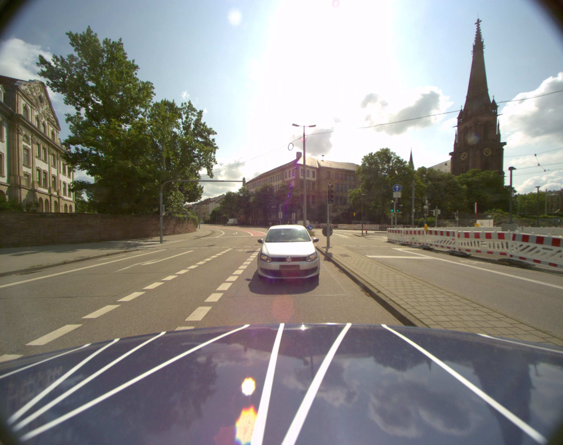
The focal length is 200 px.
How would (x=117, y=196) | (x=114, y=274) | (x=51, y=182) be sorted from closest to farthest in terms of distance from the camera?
1. (x=114, y=274)
2. (x=117, y=196)
3. (x=51, y=182)

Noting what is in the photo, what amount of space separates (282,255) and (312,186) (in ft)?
205

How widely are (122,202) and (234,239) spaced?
1008 cm

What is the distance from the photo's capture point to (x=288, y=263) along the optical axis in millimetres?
4602

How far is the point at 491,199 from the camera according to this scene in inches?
2386

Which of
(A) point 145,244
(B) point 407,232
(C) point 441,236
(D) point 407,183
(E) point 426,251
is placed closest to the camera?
(C) point 441,236

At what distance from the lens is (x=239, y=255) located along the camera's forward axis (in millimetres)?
10108

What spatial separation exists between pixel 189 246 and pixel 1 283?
9054 millimetres

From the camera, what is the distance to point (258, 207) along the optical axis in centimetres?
7089

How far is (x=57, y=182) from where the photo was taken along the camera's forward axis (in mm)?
36640

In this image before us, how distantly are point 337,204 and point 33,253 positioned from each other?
6682 cm

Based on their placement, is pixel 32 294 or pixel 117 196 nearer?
pixel 32 294

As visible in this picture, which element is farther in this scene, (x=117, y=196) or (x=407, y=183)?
(x=407, y=183)

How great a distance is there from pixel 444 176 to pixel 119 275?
208 ft

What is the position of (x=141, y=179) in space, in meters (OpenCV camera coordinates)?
(-13.34, -4.28, 18.68)

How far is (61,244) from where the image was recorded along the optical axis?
1417 centimetres

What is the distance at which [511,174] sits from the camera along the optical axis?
38.5 ft

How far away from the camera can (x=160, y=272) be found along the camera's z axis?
22.9ft

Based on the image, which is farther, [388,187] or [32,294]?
[388,187]

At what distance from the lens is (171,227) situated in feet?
78.2

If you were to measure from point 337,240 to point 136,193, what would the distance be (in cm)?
1920

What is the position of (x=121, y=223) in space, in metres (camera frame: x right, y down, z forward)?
(-14.47, -0.11, 17.76)

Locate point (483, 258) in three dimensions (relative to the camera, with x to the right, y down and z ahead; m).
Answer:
(9.82, 1.63, 9.69)
